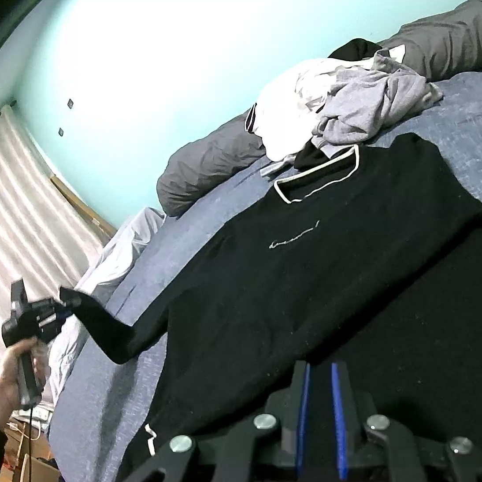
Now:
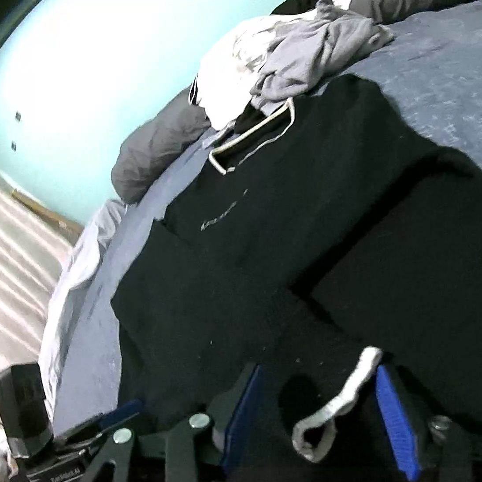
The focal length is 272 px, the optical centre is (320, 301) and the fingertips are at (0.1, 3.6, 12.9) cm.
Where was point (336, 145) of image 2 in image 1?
[408, 196]
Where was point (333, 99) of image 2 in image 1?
[399, 153]
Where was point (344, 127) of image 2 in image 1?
[413, 181]
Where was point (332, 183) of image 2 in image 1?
[407, 226]
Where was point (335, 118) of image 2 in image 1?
[403, 171]
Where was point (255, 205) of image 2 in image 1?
[327, 234]
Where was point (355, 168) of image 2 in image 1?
[426, 217]
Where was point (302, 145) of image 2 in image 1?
[372, 189]
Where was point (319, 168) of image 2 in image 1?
[393, 213]
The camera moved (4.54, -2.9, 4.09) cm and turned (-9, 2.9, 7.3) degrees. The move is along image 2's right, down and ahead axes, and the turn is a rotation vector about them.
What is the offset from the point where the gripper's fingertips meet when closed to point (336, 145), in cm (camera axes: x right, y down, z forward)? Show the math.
Match in image 1: (408, 196)
Lens distortion: too large to triangulate
Estimated depth ≈ 18.9 cm
Right of the camera ≈ 1.3 cm
Down from the camera ≈ -12.3 cm
Offset = (right, down, depth) - fingertips = (1.3, -12.3, 18.9) - (0.1, 3.6, 12.9) = (1.2, -15.9, 6.0) cm
Between the fingers? no
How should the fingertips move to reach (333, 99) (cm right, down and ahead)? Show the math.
Match in image 1: (399, 153)
Lens distortion: too large to triangulate
Estimated depth ≈ 22.8 cm
Right of the camera ≈ 1.3 cm
Down from the camera ≈ -21.4 cm
Offset = (right, down, depth) - fingertips = (1.3, -21.4, 22.8) - (0.1, 3.6, 12.9) = (1.2, -25.0, 9.9) cm
Between the fingers? no
